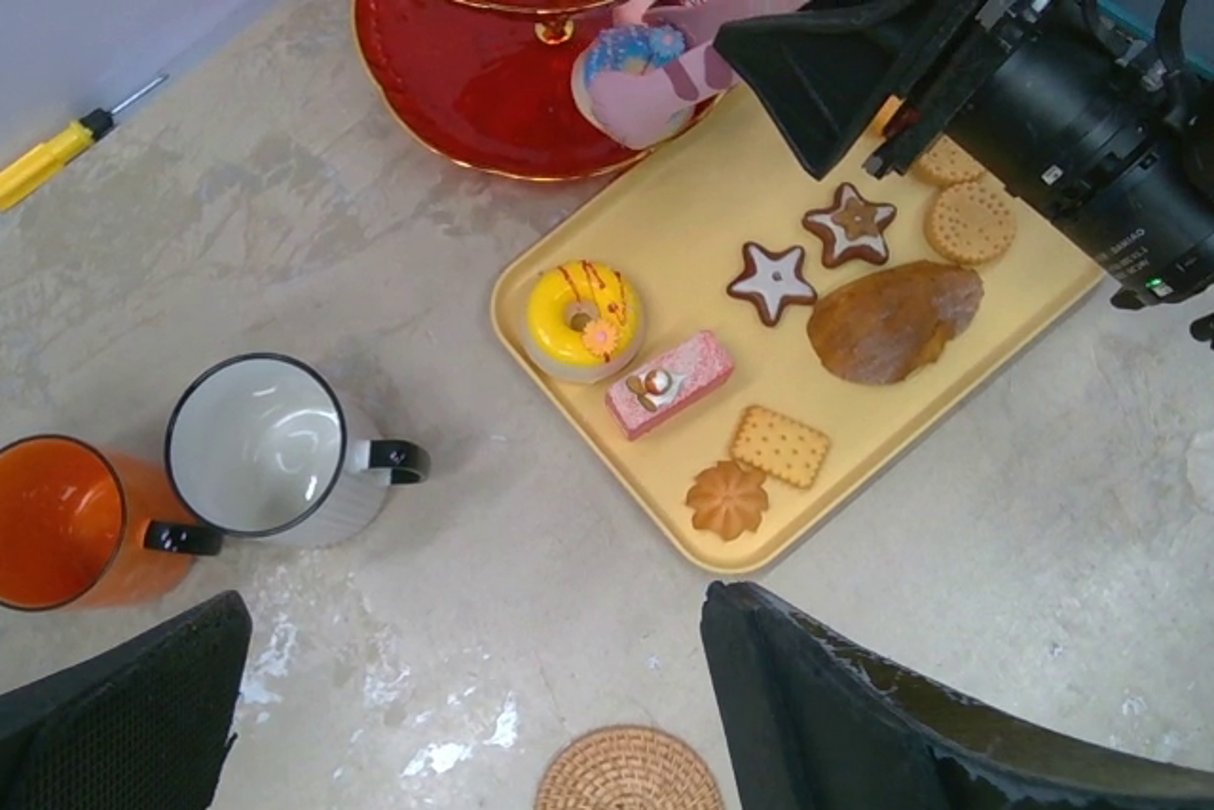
1. the yellow donut at (583, 313) how wide
Use centimeters.
6.2 cm
2. The yellow donut at (583, 313) or the yellow screwdriver at (65, 147): which one is farther away from the camera?
the yellow screwdriver
3. Compute the depth of the orange mug at (80, 535) in camera coordinates. Use centimeters.
47.0 cm
